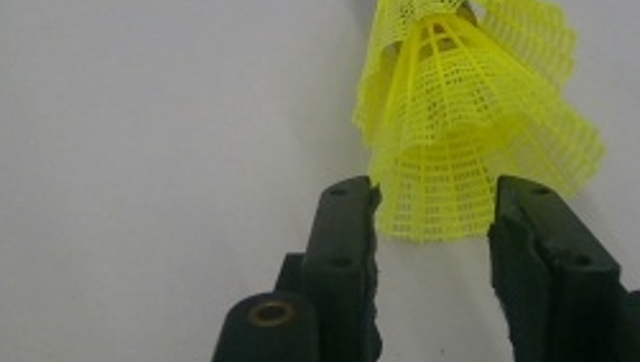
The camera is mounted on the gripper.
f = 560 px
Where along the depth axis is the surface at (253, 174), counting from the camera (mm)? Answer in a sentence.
The picture puts the surface at (253, 174) at a depth of 180 mm.
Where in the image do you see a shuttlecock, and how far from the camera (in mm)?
(460, 95), 137 mm
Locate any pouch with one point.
I can't find the pouch in this picture.
